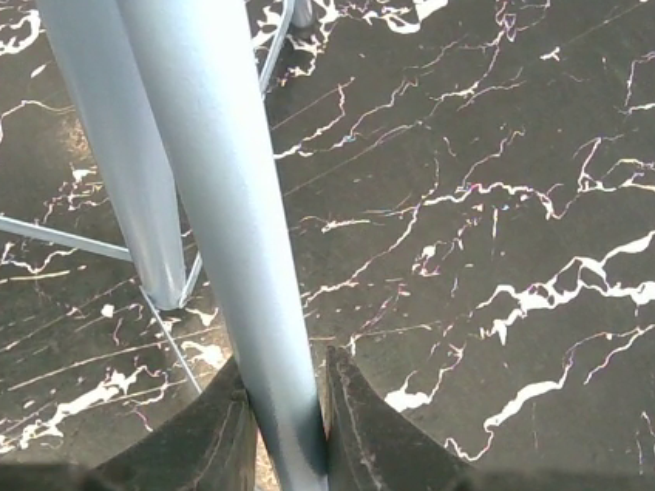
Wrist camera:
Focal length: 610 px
(1) How far into the scene is the point at (454,443), counting from the camera in inches? Answer in a sentence.
Solution: Its depth is about 12.1 inches.
(2) Is the point at (575,87) more in the foreground than the point at (48,101)? Reply YES or NO.
Solution: NO
(3) how far the point at (454,443) from the point at (400,28)
I need it in inches. Answer in a sentence.
Solution: They're about 9.8 inches apart.
(4) Distance from camera to the point at (609,53): does it exceed 10 inches? Reply YES or NO.
Solution: YES
